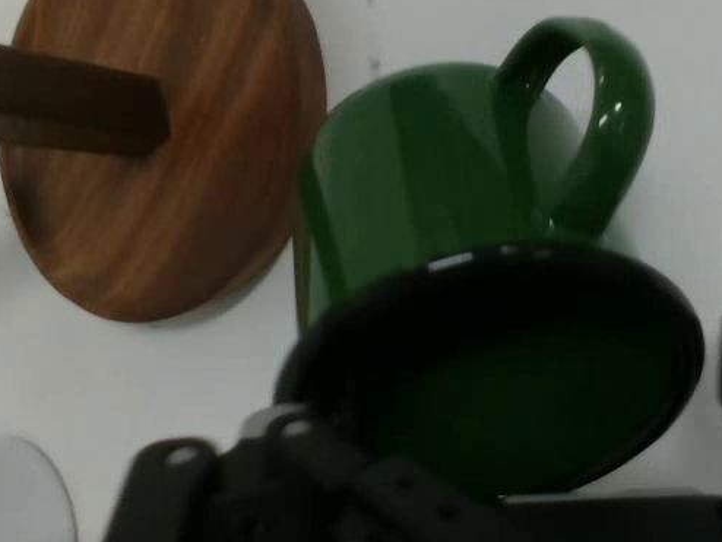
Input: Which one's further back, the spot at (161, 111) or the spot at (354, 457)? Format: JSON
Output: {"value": "spot at (161, 111)"}
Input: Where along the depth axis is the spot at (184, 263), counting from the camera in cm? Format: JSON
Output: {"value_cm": 30.3}
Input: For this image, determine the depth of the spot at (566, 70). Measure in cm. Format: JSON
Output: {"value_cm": 24.6}
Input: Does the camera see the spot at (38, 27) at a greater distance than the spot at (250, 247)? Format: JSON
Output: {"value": true}
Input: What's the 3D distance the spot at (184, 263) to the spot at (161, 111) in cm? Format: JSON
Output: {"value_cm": 5.2}
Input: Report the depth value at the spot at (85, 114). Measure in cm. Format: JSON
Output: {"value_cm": 27.5}
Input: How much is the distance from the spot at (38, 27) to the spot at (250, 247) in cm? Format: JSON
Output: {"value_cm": 12.9}
